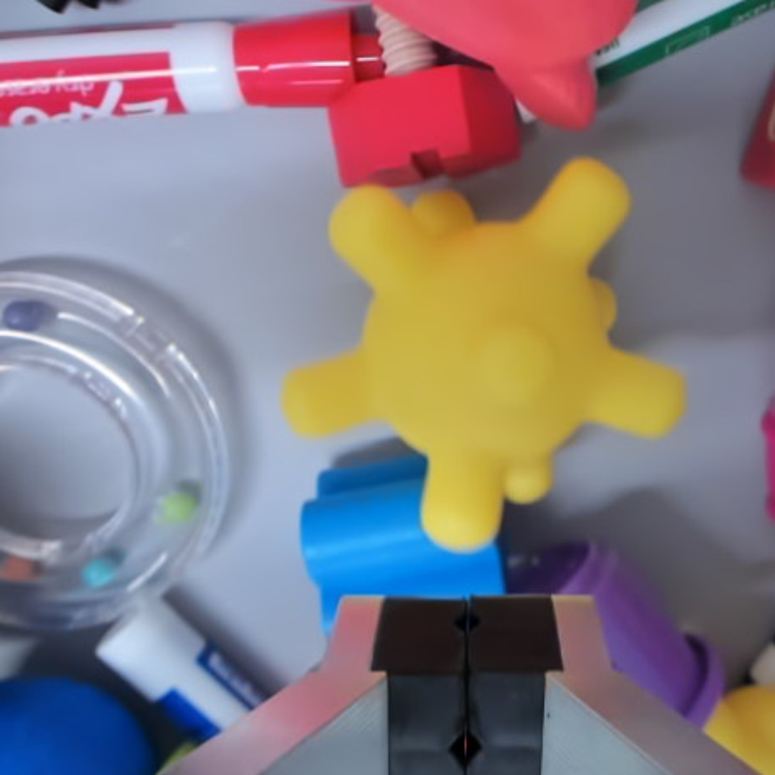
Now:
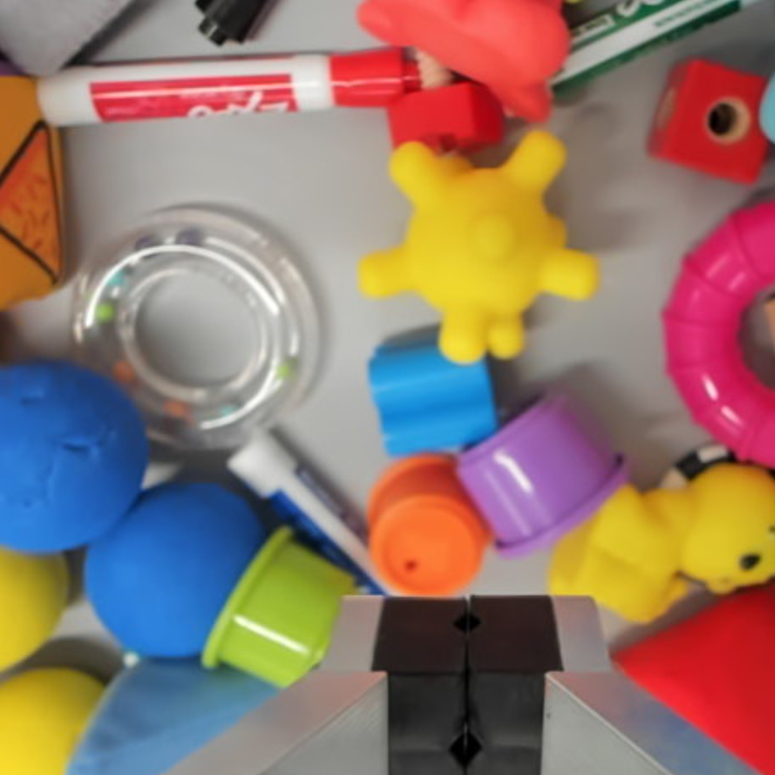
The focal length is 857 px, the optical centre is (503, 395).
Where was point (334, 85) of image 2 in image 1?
[242, 72]
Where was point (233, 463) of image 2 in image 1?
[105, 648]
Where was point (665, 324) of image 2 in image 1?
[769, 440]
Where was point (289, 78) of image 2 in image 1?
[167, 62]
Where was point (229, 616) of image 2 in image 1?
out of view
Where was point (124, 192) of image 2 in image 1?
out of view
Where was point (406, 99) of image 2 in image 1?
[358, 92]
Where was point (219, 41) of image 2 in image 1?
[57, 6]
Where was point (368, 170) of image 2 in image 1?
[306, 205]
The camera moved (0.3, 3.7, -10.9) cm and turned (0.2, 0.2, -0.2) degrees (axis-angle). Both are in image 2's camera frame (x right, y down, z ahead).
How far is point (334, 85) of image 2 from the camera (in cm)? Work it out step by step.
Match in image 1: (242, 72)
Lens distortion: small
With the camera's turn undone = (242, 72) rotated by (-0.2, -0.2, 0.2) degrees = (240, 74)
Parallax in x = 240 − 334 = -94 px
Pixels from centre = 240 − 503 = -263 px
Depth = (focal length × move right − pixels from centre × move ahead) ÷ parallax = (857 × 0.3 − (-263) × (-10.9)) ÷ (-94) = (257.1 − 2866.7) ÷ (-94) = -2609.6 ÷ (-94) = 27.8 cm
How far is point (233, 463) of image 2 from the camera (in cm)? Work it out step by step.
Match in image 1: (105, 648)
Lens distortion: small
With the camera's turn undone = (105, 648) rotated by (-0.2, -0.2, 0.2) degrees = (100, 650)
Parallax in y = 650 − 463 = 187 px
Pixels from centre = 650 − 395 = 255 px
Depth = (focal length × move down − pixels from centre × move ahead) ÷ parallax = (857 × 3.7 − 255 × (-10.9)) ÷ 187 = (3170.9 − (-2779.5)) ÷ 187 = 5950.4 ÷ 187 = 31.8 cm
